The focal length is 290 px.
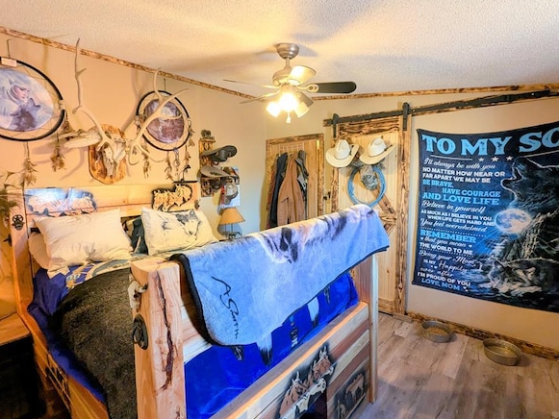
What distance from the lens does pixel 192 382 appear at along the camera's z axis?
939 millimetres

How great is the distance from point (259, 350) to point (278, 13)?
5.49ft

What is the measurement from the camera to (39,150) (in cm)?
217

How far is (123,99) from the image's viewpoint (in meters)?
2.56

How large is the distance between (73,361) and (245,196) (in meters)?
2.58

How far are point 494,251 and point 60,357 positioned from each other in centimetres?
313

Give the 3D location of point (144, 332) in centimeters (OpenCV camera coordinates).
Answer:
(-35, 32, 77)

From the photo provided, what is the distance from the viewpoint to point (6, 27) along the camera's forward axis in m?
1.93

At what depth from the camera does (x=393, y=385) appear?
2.09m

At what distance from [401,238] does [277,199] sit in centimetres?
150

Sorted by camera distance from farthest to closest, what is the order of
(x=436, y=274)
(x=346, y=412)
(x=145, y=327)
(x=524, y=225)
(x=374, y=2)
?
(x=436, y=274) > (x=524, y=225) > (x=346, y=412) > (x=374, y=2) > (x=145, y=327)

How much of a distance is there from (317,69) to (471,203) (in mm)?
1794

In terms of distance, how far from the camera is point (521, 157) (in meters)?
2.35

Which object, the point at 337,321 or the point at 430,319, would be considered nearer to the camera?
the point at 337,321

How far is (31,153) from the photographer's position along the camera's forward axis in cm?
214

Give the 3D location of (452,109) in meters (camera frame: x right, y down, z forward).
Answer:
(1.57, -0.91, 2.64)

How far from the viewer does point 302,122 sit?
3.59m

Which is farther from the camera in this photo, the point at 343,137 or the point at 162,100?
the point at 343,137

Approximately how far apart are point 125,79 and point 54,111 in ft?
2.08

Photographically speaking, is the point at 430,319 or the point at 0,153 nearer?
the point at 0,153

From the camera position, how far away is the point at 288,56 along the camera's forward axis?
6.65 ft

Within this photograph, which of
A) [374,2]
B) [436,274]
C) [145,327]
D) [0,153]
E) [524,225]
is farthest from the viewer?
[436,274]

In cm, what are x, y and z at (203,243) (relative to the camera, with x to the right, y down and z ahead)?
(-67, 30, 259)
